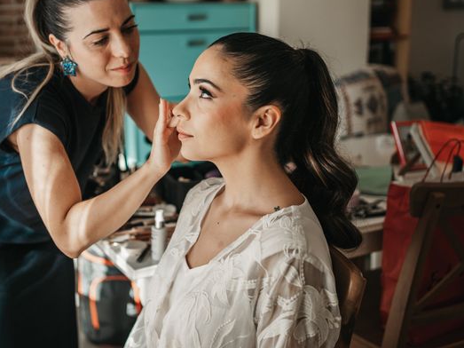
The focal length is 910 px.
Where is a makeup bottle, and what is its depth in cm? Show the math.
Pixel: (158, 236)
Endpoints: (156, 260), (161, 209)
Size in pixels = √((161 - 156)² + (260 - 209)²) = 51 px
True size ≈ 11.8 cm
Distance = focal length × true size / size in pixels = 910 × 11.8 / 51 = 210.5 cm
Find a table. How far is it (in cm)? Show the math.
Pixel: (149, 264)
Endpoints: (114, 264), (381, 235)
Size in pixels = √((381 - 114)² + (264 - 235)²) = 269 px
True size ≈ 63.5 cm
Distance = focal length × true size / size in pixels = 910 × 63.5 / 269 = 214.8 cm
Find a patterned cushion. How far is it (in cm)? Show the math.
Pixel: (361, 104)
Endpoints: (359, 70), (364, 134)
Size in pixels = √((364 - 359)² + (134 - 70)²) = 64 px
True size ≈ 27.6 cm
Distance = focal length × true size / size in pixels = 910 × 27.6 / 64 = 392.4 cm
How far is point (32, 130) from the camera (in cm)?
180.4
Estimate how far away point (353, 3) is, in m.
4.502
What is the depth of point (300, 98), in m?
1.730
